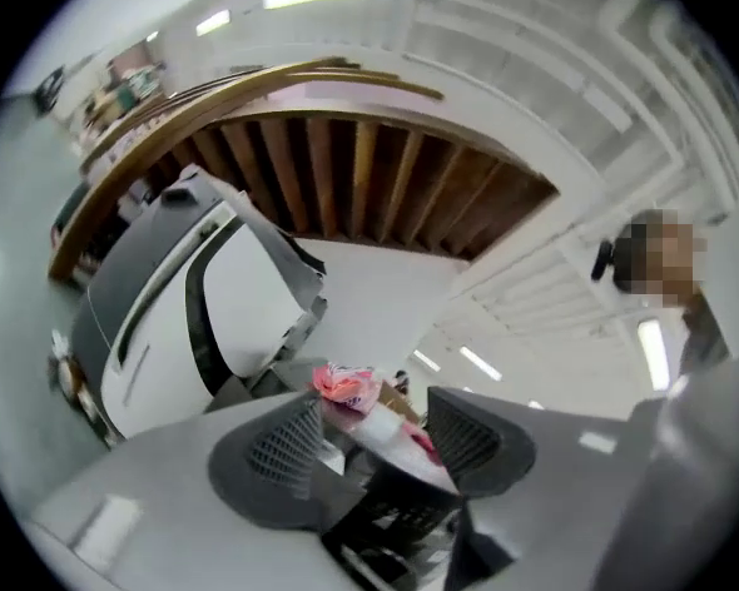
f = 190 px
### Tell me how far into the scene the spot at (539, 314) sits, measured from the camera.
1.87 m

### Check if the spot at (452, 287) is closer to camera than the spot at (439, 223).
no

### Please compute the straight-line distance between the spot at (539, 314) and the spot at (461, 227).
1.58 m

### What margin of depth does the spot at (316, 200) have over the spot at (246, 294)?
0.93 m

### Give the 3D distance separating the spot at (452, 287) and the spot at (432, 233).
0.59 m

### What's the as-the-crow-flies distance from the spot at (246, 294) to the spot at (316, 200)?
1.19 m

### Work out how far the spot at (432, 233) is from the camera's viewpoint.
1.68 m

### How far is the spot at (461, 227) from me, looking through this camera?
1.57 m

